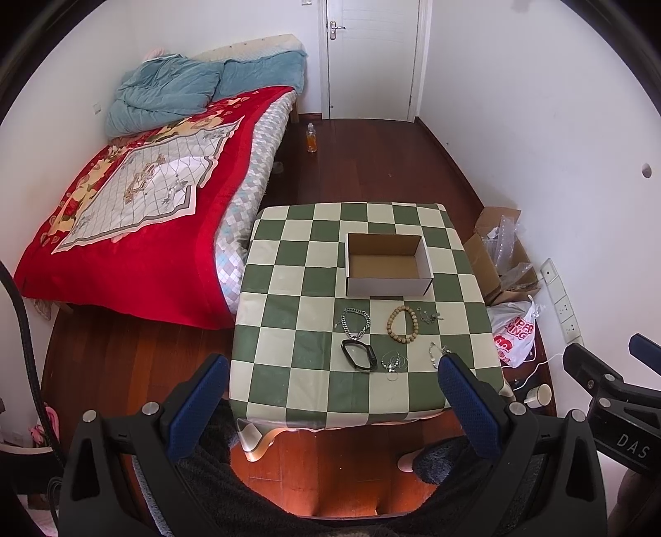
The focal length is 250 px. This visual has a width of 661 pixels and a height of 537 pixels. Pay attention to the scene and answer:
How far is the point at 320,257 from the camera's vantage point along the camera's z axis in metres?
0.599

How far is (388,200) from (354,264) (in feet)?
3.076

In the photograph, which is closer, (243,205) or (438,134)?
(243,205)

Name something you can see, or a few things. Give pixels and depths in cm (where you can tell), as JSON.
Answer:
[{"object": "silver chain bracelet", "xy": [353, 321]}, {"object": "wooden bead bracelet", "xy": [403, 324]}, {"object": "red cover", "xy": [155, 268], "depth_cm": 57.4}, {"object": "silver link bracelet", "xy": [436, 352]}, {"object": "bottle", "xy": [310, 138], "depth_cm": 161.7}, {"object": "black band", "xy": [358, 354]}]

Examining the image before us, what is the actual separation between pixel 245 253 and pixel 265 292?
0.494ft

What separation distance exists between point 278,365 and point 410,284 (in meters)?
0.304

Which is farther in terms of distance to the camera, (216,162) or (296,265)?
(216,162)

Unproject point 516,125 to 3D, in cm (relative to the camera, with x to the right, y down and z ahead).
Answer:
(87.8, -73.8, 79.8)

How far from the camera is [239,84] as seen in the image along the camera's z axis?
4.721 feet

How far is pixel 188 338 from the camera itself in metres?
0.926

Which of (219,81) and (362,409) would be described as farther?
(219,81)

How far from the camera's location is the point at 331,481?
2.110 feet

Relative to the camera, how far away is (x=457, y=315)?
50.7cm

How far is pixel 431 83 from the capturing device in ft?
5.109

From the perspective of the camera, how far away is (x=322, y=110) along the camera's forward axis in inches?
79.32

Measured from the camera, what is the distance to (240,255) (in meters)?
0.616

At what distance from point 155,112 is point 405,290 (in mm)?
1993

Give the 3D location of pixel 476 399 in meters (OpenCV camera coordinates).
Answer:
(0.053, 0.044, 0.075)
